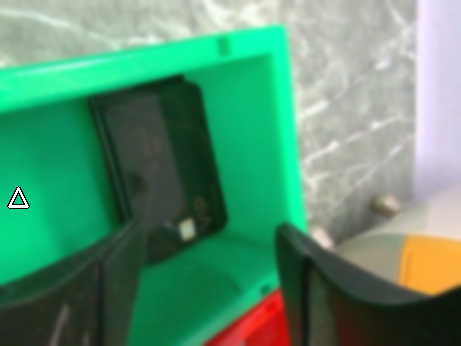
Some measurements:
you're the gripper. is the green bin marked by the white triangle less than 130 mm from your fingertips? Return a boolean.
True
